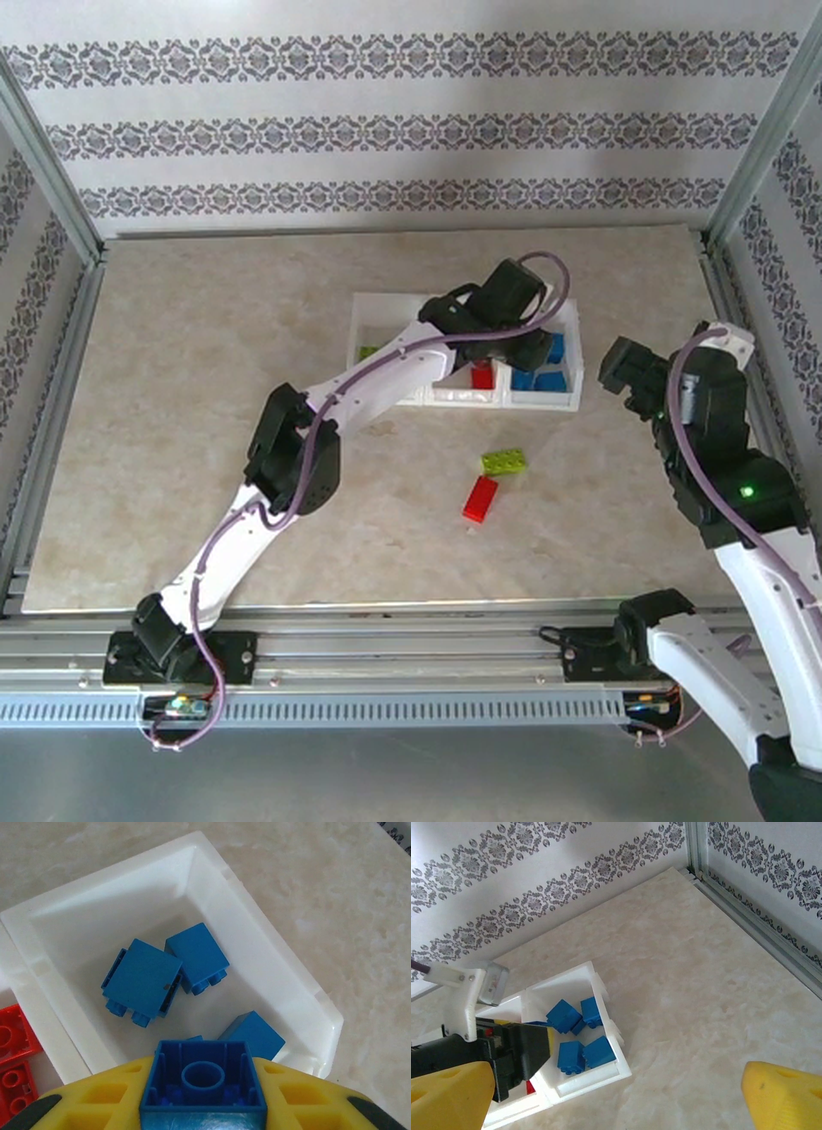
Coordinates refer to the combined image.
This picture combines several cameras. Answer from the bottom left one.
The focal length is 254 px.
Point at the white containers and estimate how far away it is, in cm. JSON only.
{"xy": [276, 969], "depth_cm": 15.0}
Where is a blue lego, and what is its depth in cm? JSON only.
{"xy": [203, 1075], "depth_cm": 8.2}
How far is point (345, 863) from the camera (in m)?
0.279
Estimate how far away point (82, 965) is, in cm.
19.0
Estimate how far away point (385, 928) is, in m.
0.263
